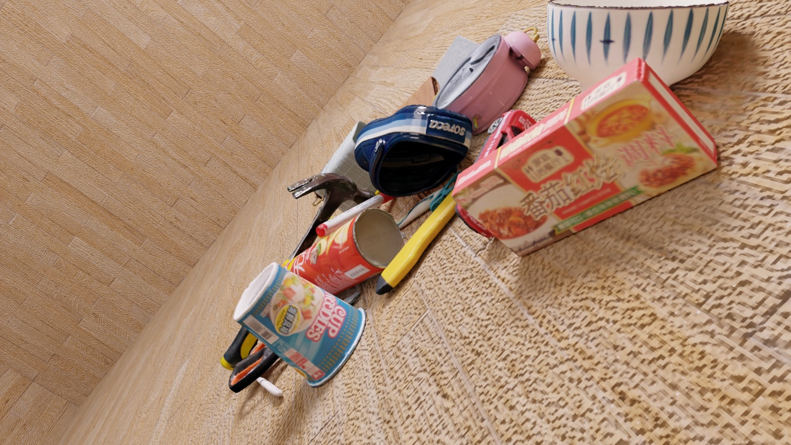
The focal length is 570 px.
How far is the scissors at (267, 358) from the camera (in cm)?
71.0
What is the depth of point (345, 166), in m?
0.835
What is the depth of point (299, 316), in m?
0.539
